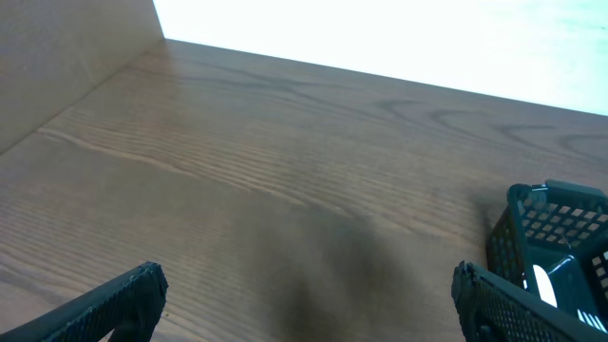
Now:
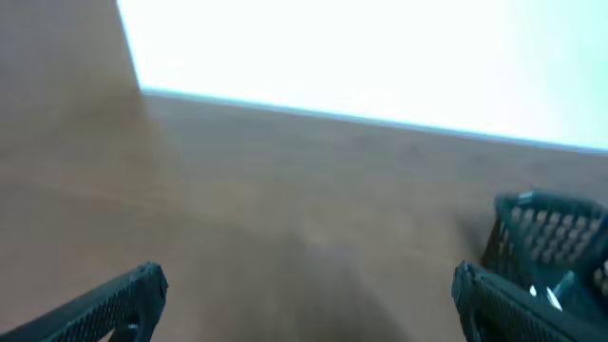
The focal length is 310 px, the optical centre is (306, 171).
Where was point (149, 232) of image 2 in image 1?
[187, 199]
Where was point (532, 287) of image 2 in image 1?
[524, 282]
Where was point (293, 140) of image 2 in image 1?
[316, 103]
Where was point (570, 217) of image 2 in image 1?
[579, 210]
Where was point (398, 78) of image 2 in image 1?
[430, 38]
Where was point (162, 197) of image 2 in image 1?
[195, 163]
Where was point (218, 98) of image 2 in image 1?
[241, 51]
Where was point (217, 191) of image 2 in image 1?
[244, 159]
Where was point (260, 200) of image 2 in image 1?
[285, 170]
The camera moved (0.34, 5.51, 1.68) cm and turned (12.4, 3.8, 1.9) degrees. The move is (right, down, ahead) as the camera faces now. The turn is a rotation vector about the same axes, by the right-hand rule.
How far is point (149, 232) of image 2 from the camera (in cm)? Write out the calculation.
Same point in image 1: (187, 199)
Lens distortion: small
Corrected for the turn = (187, 199) rotated by (-12.4, -3.8, -1.9) degrees = (159, 276)
Parallax in y = 276 - 232 = 44 px
Pixels from centre = 276 - 171 = 105 px
Depth = (focal length * move down - pixels from centre * move ahead) / parallax = (310 * 5.51 - 105 * 1.68) / 44 = (1708.1 - 176.4) / 44 = 1531.7 / 44 = 34.8 cm
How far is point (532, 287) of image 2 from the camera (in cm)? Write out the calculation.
Same point in image 1: (524, 282)
Lens distortion: small
Corrected for the turn = (524, 282) rotated by (-12.4, -3.8, -1.9) degrees = (520, 350)
Parallax in y = 350 - 287 = 63 px
Pixels from centre = 350 - 171 = 179 px
Depth = (focal length * move down - pixels from centre * move ahead) / parallax = (310 * 5.51 - 179 * 1.68) / 63 = (1708.1 - 300.72) / 63 = 1407.38 / 63 = 22.3 cm
